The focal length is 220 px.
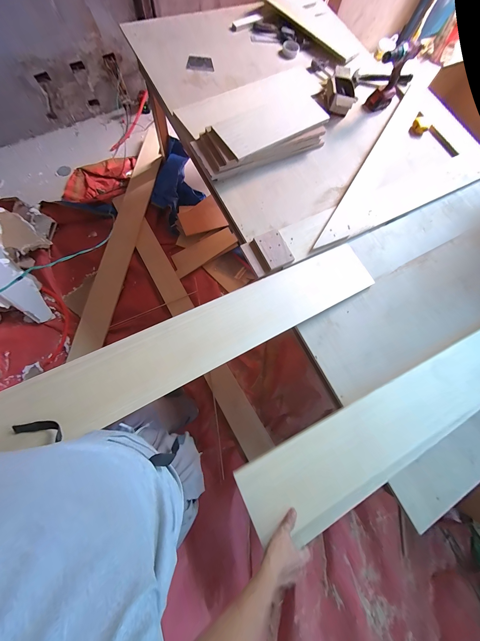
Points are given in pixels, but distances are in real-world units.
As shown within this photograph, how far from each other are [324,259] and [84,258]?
5.075 ft

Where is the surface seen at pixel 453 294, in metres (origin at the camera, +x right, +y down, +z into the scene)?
(0.814, -0.098, 0.848)

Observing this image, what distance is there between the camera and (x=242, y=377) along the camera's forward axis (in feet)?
4.944

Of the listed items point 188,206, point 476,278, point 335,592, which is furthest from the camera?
point 188,206

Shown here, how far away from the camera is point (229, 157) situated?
87.9 centimetres

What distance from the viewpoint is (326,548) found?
125.7cm

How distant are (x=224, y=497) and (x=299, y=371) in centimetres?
81.5

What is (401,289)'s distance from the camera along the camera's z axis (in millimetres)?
853

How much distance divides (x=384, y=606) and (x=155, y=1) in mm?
3819

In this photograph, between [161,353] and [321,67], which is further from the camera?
[321,67]

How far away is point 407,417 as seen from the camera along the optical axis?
67.4 cm

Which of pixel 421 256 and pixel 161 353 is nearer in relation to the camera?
pixel 161 353

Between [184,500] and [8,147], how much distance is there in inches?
98.40

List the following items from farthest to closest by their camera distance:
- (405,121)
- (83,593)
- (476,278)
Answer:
(405,121) > (476,278) > (83,593)

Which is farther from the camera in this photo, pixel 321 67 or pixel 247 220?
pixel 321 67

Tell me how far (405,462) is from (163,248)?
1.735 metres

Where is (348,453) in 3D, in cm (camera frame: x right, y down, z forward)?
(30.9, 38.1, 63.7)

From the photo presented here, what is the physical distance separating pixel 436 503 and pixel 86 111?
3.077m

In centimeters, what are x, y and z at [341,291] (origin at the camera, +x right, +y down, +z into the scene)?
(36.9, -10.4, 81.0)

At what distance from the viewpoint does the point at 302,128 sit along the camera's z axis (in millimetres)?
899

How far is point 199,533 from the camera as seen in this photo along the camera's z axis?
3.659 feet

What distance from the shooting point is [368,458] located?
63.0cm

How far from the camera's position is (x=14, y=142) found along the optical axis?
1.638 meters
